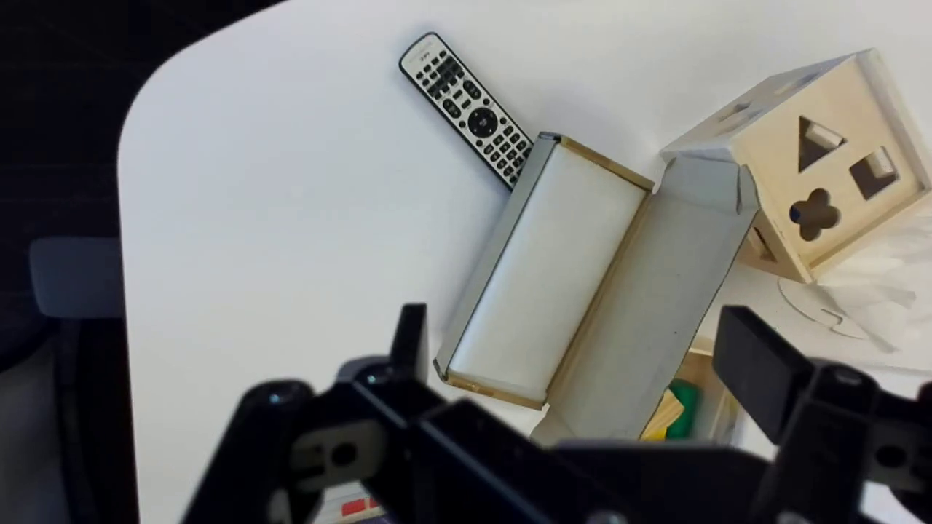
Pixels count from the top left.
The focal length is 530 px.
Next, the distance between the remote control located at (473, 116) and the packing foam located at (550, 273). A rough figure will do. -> Around 18 centimeters, point to point.
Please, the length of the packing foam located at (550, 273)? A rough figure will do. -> It comes to about 25 centimeters.
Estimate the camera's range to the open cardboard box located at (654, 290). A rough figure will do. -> 50 centimeters or so.
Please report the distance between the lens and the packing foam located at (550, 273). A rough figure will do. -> 54 centimeters.
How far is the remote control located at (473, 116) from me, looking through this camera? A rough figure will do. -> It's 54 centimeters away.
